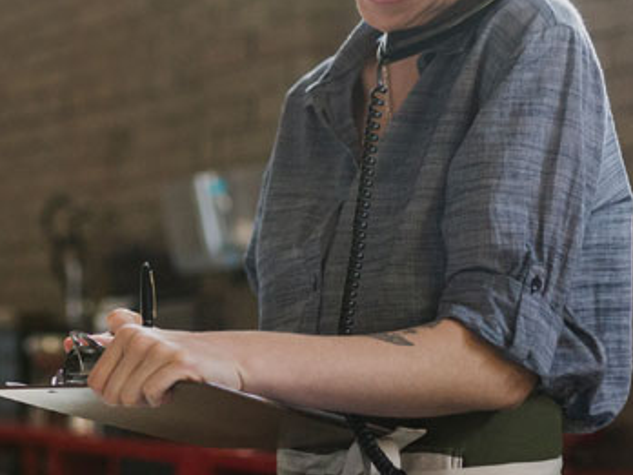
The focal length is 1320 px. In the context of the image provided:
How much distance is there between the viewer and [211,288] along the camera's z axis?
4.72 metres

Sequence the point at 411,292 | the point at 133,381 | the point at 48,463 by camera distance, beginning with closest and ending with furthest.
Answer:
the point at 133,381 → the point at 411,292 → the point at 48,463

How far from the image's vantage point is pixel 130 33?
537 centimetres

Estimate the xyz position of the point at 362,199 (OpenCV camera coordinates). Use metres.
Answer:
(0.04, -0.03, 1.12)

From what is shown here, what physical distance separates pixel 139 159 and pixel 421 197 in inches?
169

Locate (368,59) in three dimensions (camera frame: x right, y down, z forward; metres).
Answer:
(0.05, -0.17, 1.22)

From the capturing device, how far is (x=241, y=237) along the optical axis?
14.3 ft

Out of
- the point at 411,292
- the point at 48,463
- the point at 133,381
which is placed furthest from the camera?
the point at 48,463

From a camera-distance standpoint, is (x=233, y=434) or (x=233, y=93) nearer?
(x=233, y=434)

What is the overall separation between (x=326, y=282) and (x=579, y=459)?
2.39m

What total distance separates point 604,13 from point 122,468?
204 centimetres

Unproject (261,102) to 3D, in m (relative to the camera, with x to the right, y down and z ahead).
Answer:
(-0.19, -0.47, 4.56)

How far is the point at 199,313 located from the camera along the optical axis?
4.36 metres

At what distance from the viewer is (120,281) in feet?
16.5

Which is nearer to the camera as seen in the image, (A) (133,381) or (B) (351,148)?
(A) (133,381)

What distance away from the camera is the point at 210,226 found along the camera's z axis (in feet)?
14.7

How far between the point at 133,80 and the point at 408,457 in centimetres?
443

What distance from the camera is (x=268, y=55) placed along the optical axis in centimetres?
452

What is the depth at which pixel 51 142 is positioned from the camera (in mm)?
5817

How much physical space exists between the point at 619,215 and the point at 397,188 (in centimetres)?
18

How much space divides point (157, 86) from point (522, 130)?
4301mm

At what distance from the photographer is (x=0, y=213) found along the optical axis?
6071 mm
